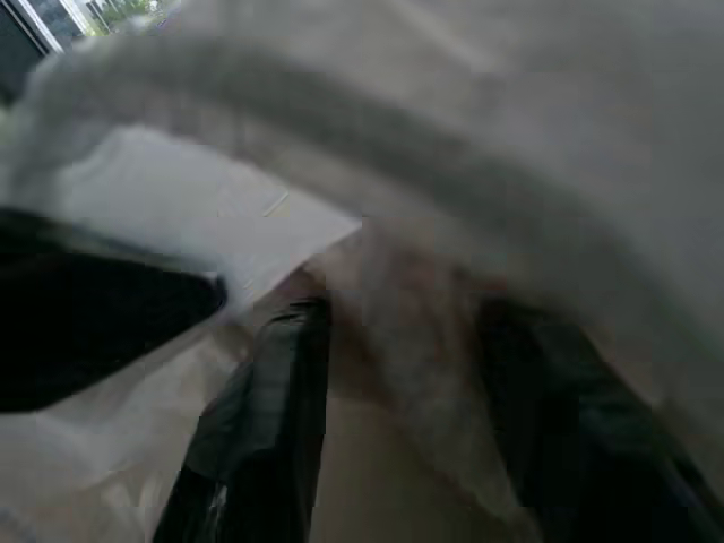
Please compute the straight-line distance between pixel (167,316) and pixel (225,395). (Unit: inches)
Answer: 0.6
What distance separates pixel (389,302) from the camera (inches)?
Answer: 3.5
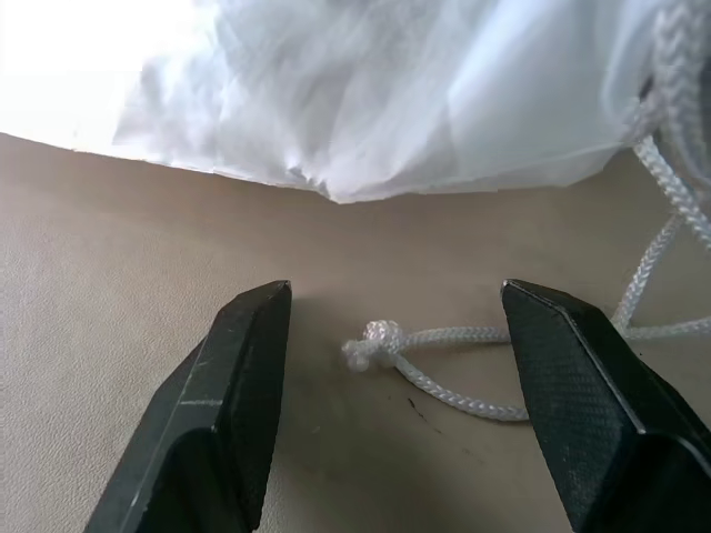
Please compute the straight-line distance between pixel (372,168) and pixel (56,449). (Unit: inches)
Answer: 3.3
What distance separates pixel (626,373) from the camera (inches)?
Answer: 2.5
